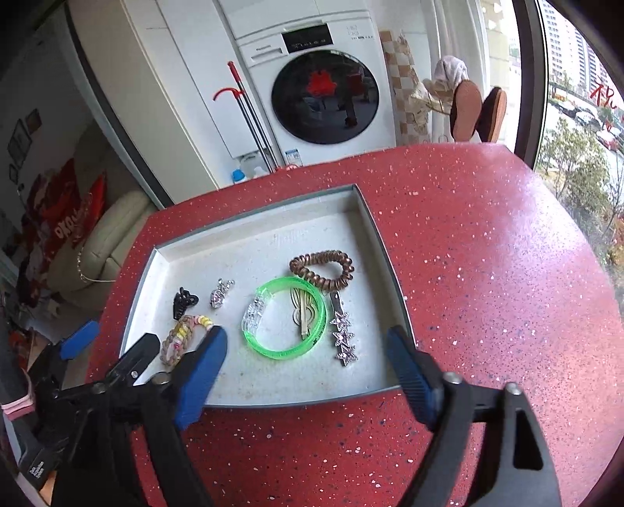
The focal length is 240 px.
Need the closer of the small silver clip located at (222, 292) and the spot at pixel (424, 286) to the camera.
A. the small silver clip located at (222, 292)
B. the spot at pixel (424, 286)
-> B
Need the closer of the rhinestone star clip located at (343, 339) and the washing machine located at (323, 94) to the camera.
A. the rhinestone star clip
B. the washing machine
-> A
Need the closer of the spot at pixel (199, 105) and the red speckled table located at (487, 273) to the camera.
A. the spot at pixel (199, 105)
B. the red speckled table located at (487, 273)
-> B
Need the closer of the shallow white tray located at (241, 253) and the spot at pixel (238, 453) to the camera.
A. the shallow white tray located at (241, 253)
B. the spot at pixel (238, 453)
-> B
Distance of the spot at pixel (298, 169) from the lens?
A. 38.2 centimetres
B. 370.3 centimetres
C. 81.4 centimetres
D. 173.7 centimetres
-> A
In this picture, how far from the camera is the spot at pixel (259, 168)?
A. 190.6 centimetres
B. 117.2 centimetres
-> B
